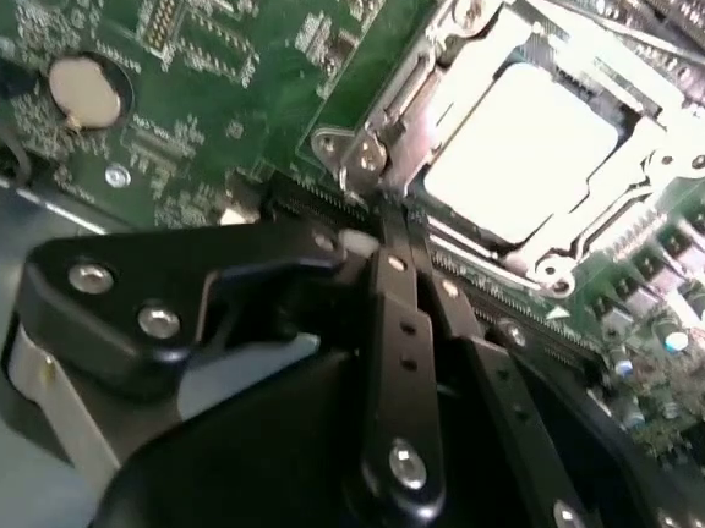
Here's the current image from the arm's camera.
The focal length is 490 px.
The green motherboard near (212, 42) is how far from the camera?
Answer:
132mm
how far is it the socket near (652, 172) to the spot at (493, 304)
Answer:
64mm
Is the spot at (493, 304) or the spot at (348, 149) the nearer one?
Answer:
the spot at (348, 149)
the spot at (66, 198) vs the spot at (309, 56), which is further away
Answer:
the spot at (66, 198)
